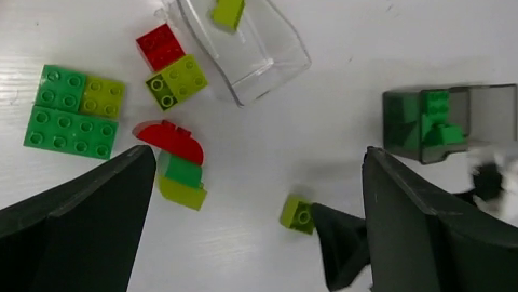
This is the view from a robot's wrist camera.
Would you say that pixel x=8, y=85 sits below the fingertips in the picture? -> No.
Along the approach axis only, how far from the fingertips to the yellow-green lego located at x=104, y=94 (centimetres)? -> Still 15.0 cm.
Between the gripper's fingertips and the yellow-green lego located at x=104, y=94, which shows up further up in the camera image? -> The yellow-green lego located at x=104, y=94 is further up in the camera image.
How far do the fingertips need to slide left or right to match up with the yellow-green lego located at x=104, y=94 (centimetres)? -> Close to 13.0 cm to the left.
